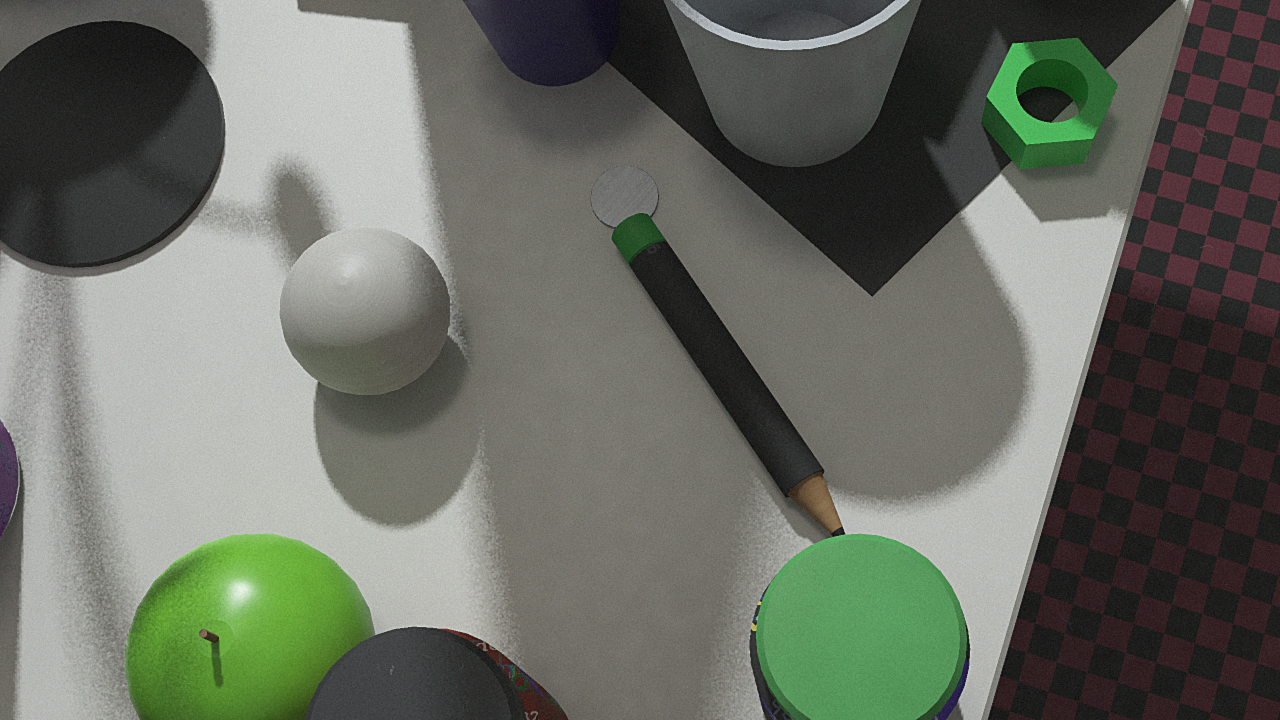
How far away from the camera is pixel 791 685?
0.444 metres

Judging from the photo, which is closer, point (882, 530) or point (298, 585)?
point (298, 585)

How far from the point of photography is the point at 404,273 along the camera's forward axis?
1.780ft

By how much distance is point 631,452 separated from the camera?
56.8cm

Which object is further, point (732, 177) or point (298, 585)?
point (732, 177)

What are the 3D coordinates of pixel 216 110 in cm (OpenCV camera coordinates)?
(-15.7, -9.3, 62.1)

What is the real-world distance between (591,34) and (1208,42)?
2.750 ft

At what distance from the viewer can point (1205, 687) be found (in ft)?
3.705

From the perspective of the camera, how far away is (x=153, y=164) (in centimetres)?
61.6

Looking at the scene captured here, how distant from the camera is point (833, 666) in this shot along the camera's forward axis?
44.4cm

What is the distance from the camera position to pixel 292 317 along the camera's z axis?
0.544 m

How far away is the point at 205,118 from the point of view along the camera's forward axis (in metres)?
0.620

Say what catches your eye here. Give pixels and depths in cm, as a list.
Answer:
- nut [1061,74]: 58.3 cm
- jar [859,635]: 44.6 cm

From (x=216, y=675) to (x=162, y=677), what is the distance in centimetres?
1.8

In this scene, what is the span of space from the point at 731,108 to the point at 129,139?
0.230 meters

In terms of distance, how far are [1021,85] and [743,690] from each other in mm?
231

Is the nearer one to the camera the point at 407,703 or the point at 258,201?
the point at 407,703

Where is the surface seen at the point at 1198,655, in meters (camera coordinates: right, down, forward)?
(0.379, 0.201, 1.136)
